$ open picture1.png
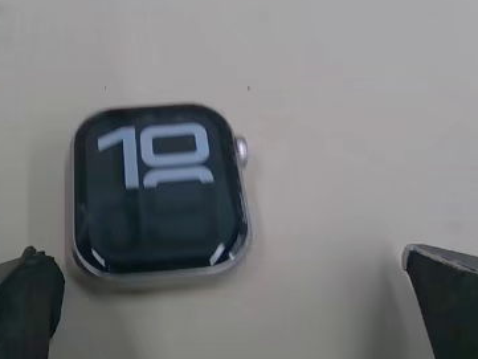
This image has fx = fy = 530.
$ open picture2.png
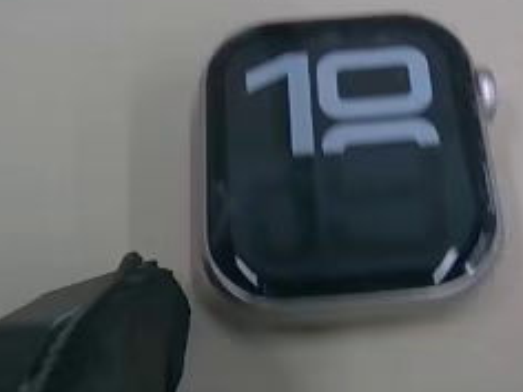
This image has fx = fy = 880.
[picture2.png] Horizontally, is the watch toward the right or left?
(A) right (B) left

(A)

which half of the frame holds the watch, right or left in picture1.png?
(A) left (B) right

(A)

